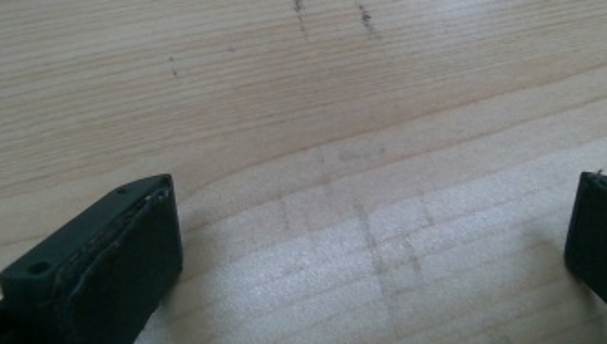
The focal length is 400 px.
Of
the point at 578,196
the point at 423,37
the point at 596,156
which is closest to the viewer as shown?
the point at 578,196

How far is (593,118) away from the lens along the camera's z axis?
10.8 cm

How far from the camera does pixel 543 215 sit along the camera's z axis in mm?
97

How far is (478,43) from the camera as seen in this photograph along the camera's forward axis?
12.3 cm

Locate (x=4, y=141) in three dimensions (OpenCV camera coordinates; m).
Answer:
(-0.087, -0.009, 0.121)

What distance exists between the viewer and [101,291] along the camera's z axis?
0.063 metres

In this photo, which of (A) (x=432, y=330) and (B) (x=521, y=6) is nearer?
(A) (x=432, y=330)

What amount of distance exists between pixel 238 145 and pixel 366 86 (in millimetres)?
42

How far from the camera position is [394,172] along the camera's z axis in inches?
4.16

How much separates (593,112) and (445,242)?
0.201 feet

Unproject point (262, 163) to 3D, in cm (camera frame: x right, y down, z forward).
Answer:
(-1.1, -0.2, 11.0)

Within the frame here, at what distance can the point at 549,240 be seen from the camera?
9.4 cm

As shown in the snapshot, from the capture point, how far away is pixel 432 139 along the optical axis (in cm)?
10.9

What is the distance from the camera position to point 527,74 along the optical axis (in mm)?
116

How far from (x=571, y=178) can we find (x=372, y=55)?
6.7cm

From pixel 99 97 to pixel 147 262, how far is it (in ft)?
0.237

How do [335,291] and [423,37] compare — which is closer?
[335,291]

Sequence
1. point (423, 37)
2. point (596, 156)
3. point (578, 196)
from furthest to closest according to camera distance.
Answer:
point (423, 37), point (596, 156), point (578, 196)

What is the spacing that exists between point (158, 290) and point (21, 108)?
8.6 centimetres

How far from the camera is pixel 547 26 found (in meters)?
0.124

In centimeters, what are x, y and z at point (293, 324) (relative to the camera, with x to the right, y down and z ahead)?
(-0.2, 3.5, 9.1)

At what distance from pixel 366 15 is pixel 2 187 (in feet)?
0.392

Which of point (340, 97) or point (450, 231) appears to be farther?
point (340, 97)
